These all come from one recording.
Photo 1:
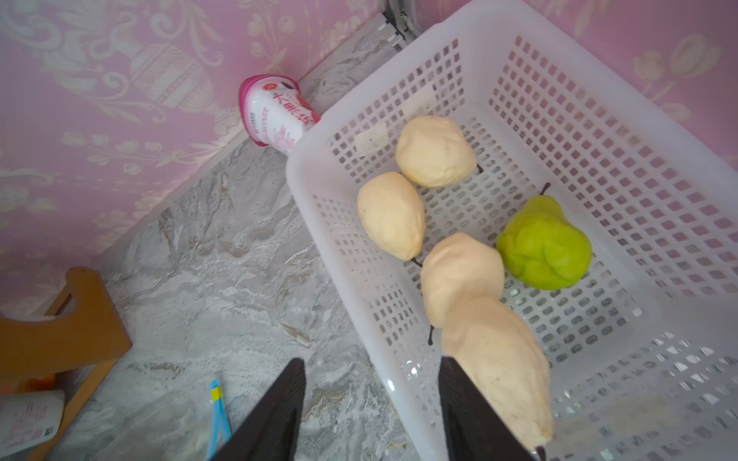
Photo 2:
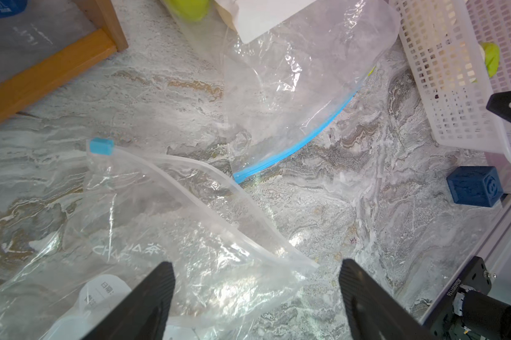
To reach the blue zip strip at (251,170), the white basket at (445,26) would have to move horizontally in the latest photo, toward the left.
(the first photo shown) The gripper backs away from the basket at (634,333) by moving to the left.
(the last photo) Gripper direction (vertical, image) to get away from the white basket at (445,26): down.
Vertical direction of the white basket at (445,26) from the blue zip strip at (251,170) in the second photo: up
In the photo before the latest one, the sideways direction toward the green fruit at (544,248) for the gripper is right.
